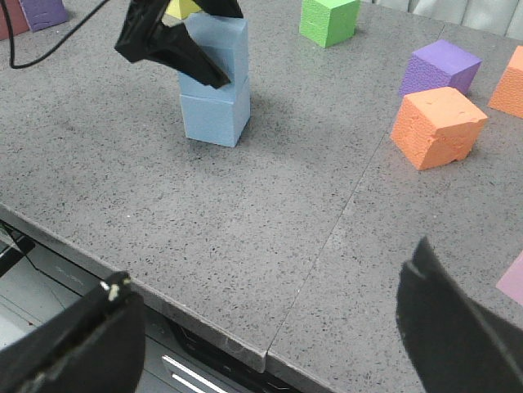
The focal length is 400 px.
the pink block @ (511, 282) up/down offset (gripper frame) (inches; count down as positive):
4.8
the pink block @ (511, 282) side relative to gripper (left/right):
right
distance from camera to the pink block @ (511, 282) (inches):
13.2
